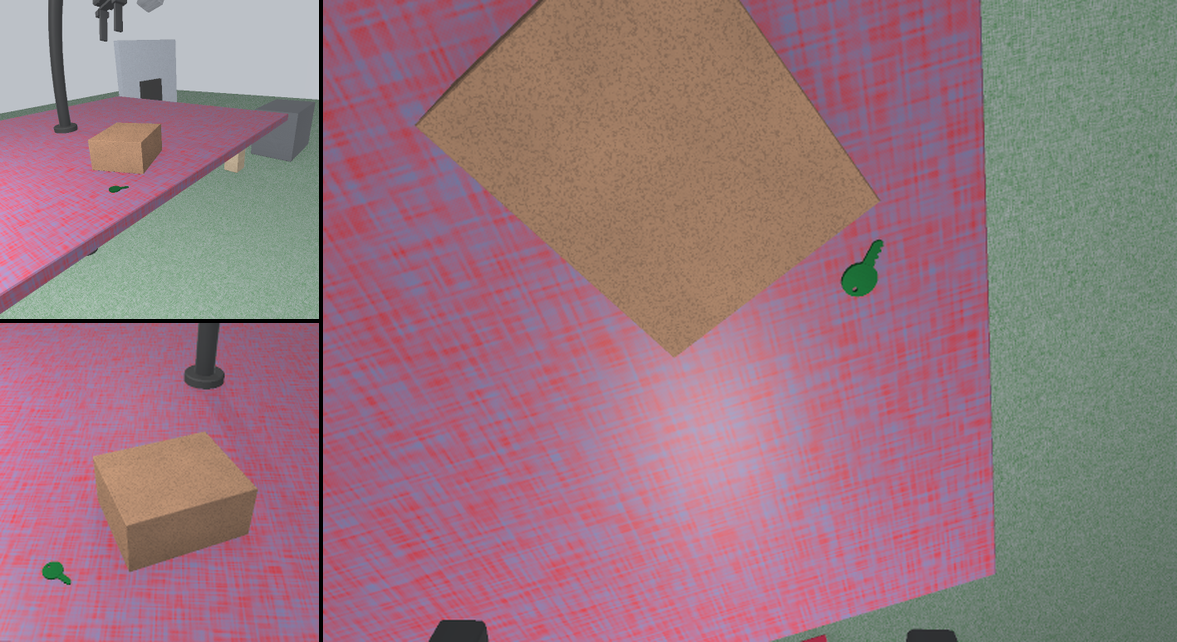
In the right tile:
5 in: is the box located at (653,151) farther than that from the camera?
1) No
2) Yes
2
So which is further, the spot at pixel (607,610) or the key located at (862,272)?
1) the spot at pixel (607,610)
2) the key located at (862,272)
1
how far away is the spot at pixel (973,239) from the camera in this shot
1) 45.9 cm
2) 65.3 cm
1
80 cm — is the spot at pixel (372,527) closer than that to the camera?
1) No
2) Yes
2
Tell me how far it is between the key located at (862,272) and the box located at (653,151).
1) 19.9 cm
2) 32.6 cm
1
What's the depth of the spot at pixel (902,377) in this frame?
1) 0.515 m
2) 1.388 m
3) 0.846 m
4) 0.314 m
1
